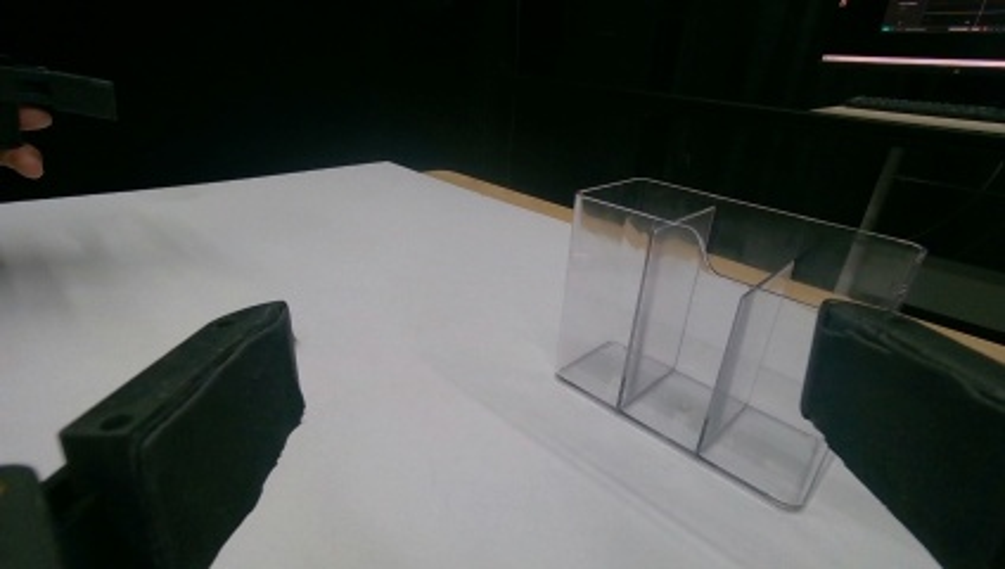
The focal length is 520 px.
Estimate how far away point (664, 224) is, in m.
0.209
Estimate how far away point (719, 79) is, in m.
1.894
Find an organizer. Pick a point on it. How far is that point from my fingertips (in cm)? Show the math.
Where the fingertips would meet: pixel (542, 314), depth: about 11.2 cm
Organizer: pixel (702, 276), depth: about 20.2 cm
Forward = object depth - fingertip depth = 20.2 - 11.2 = 9.0 cm
Right of the fingertips: about 7.0 cm
Down from the fingertips: about -1.0 cm
Distance = sqrt(forward^2 + right^2 + down^2) = sqrt(9.0^2 + 7.0^2 + (-1.0)^2) = 11.4 cm
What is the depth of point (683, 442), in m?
0.231
